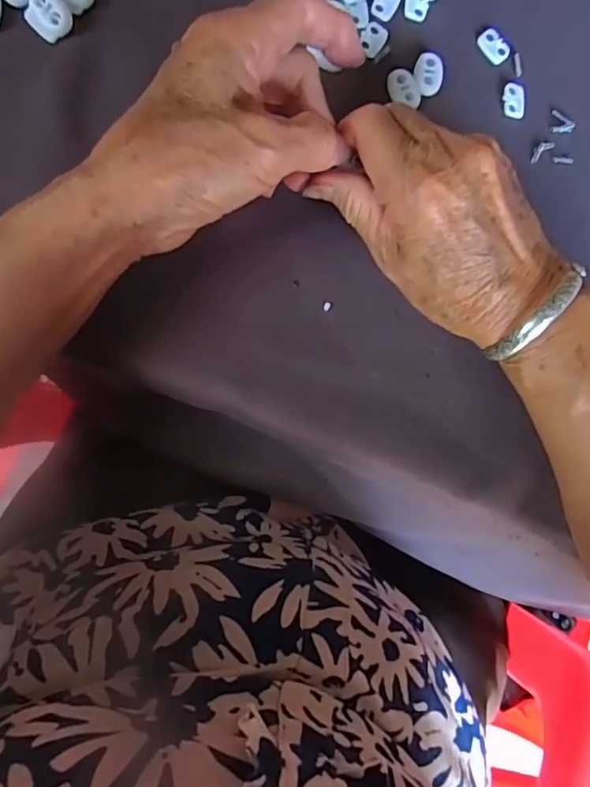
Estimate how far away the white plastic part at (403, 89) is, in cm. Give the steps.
Edges: (404, 69), (404, 105)
True size ~ 1.9 cm
Size in pixels = 105 - 69 = 36 px
Focal length ~ 550 px
Depth = focal length * true size / size in pixels = 550 * 1.9 / 36 = 29.0 cm
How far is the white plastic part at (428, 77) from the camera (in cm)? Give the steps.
Edges: (428, 52), (428, 97)
True size ~ 2.4 cm
Size in pixels = 97 - 52 = 45 px
Depth = focal length * true size / size in pixels = 550 * 2.4 / 45 = 29.3 cm
